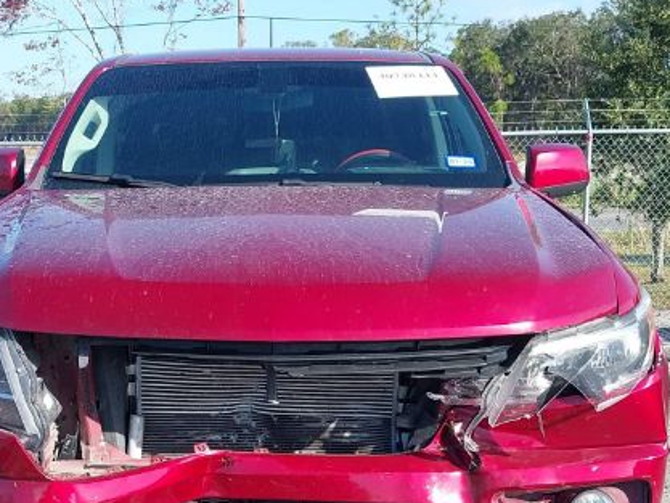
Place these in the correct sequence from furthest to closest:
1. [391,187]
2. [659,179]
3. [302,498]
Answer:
[659,179]
[391,187]
[302,498]

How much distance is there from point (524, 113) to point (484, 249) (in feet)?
41.0

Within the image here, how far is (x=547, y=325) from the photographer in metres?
2.38

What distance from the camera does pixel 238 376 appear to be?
2.39 meters

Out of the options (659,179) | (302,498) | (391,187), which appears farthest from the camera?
(659,179)

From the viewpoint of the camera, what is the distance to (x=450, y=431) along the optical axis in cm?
234

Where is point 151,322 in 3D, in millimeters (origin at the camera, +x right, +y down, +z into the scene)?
(-402, 155, 2291)

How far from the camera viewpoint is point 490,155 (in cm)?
371

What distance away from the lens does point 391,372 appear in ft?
7.82

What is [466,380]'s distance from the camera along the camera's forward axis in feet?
7.87

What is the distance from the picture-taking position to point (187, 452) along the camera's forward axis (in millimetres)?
2406

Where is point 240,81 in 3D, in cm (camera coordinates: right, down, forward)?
(-36, -64, 402)

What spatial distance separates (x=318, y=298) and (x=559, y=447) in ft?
2.09

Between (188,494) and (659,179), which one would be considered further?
(659,179)

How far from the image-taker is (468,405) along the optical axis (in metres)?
2.36

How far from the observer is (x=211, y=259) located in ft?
8.10

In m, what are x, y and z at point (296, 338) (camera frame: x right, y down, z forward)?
(-0.08, 0.19, 2.26)

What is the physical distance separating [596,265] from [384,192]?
2.70 feet

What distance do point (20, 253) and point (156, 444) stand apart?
0.60 m

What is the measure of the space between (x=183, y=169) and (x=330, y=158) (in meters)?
0.50

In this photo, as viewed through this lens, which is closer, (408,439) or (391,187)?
(408,439)

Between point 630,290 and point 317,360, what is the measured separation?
825mm
